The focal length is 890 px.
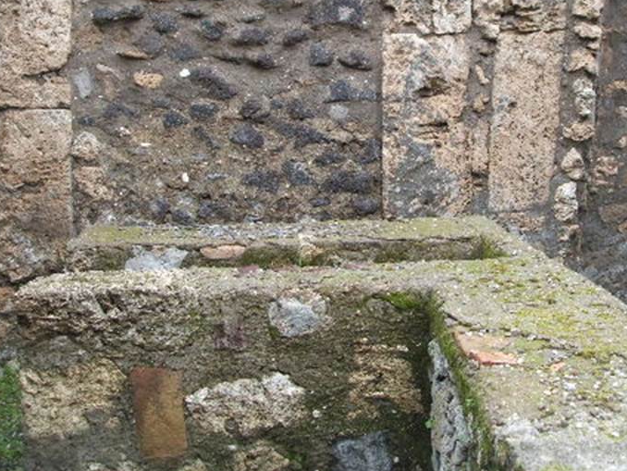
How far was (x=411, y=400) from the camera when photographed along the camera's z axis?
2.03 m

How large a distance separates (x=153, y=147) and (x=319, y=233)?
1.15 meters

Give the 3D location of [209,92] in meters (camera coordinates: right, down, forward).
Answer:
(-0.42, -0.57, 3.56)

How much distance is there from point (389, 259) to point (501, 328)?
2.56 ft

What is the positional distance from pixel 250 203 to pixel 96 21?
3.06 ft

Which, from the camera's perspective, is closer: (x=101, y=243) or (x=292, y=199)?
(x=101, y=243)

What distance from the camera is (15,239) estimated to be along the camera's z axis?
355cm

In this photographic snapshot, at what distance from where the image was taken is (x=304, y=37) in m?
3.57

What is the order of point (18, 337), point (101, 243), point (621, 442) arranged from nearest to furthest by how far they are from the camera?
point (621, 442) → point (18, 337) → point (101, 243)

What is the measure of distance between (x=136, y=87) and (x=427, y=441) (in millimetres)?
2070

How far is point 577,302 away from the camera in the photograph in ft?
6.62

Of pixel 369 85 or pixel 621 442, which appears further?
pixel 369 85

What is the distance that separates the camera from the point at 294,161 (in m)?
3.64

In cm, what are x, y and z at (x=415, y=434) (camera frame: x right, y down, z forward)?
(23, 45, 205)

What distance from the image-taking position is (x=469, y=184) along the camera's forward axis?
12.2 feet

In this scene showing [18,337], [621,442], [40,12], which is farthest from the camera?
[40,12]

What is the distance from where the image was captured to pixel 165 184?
3593 millimetres

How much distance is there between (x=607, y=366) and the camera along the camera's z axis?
165 centimetres

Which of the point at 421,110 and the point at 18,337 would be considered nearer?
the point at 18,337

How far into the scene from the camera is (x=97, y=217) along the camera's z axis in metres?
3.59

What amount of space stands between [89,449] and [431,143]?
2.10 meters

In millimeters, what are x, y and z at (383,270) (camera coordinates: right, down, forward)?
(176, 88, 2235)

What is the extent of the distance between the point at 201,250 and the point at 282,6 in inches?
54.1
